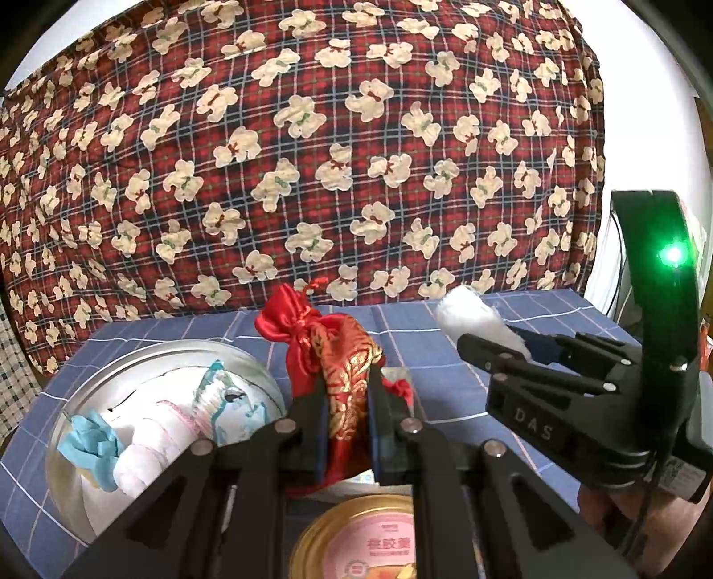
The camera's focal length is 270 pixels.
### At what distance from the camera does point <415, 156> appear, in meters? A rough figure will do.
around 0.39 meters

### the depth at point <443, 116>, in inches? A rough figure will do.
around 14 inches

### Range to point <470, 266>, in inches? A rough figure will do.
around 20 inches

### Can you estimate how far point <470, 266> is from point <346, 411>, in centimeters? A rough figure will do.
around 50 centimeters

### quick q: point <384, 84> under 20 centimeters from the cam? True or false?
false

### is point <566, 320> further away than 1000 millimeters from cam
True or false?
false

